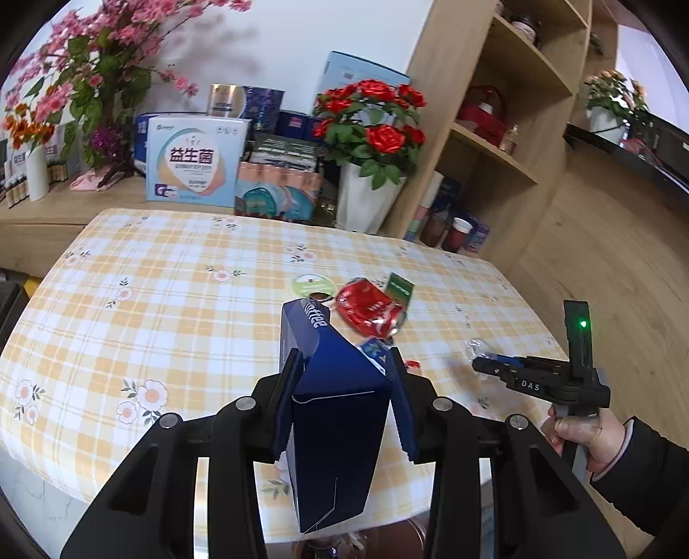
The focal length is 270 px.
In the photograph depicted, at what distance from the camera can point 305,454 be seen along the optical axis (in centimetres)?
9.0

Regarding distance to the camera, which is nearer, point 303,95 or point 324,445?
point 324,445

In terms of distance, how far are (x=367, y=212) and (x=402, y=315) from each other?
14.19 inches

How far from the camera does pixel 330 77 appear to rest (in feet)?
2.054

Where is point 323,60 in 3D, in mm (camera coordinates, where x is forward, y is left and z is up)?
(637, 64, 741)

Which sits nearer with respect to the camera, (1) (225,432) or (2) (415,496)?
(1) (225,432)

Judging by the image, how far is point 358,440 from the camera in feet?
0.310

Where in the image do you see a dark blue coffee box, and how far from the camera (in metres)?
(336, 413), 0.088 metres

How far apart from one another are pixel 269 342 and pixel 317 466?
0.254m

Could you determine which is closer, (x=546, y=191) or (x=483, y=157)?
(x=546, y=191)

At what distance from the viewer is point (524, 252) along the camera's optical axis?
0.831 meters

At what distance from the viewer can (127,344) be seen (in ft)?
0.807

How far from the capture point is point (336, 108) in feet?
1.616

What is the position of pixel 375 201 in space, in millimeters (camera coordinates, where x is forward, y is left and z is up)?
(649, -83, 215)

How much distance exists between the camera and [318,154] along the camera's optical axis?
679 millimetres

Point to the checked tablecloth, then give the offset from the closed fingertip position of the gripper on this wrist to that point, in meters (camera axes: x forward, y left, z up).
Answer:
(172,301), offset (0.194, 0.244, 0.012)

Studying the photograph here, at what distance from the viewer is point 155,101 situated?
579 mm

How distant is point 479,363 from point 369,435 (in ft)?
0.826

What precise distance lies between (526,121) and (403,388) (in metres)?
1.067
